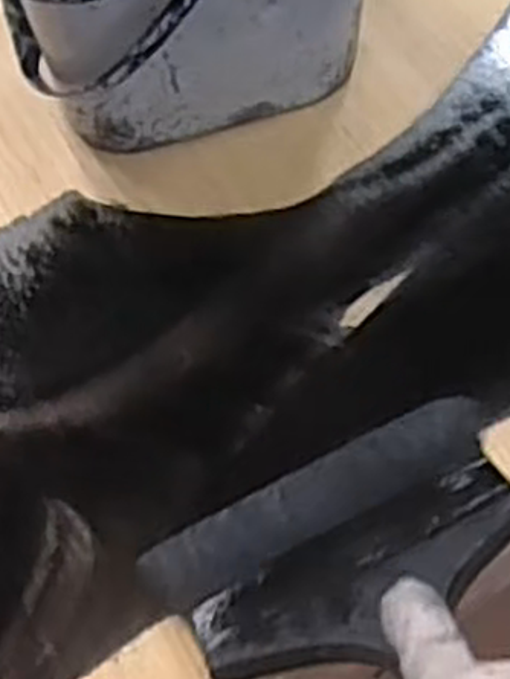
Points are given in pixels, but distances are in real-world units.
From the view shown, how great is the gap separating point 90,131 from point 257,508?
22.9 centimetres

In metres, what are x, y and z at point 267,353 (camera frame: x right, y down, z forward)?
(0.007, 0.007, 0.597)

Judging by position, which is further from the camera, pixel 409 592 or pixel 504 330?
pixel 504 330

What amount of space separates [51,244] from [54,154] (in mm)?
58

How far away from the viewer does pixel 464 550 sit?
51.7cm

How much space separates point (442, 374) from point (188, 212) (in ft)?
0.539

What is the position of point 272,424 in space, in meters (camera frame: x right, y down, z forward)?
(0.009, 0.042, 0.580)

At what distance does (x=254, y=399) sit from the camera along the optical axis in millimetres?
587

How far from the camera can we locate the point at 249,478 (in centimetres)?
56.6

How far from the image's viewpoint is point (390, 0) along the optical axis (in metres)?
0.684

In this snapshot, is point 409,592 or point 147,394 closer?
point 409,592

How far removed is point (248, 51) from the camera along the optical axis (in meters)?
0.599

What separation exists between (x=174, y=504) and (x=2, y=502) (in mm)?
85

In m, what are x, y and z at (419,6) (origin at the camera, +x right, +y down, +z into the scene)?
(0.099, -0.201, 0.681)

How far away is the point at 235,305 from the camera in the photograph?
0.609m

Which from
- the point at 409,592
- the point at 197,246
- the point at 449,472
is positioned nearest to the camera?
the point at 409,592

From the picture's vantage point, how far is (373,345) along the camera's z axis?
595 mm

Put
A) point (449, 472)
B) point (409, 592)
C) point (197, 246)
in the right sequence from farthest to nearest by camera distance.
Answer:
point (197, 246), point (449, 472), point (409, 592)

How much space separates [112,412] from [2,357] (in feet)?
0.217

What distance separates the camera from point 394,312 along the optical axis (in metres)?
0.602

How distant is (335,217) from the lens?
627mm

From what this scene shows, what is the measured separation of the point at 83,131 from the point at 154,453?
188mm

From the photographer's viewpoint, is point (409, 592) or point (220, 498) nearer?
point (409, 592)
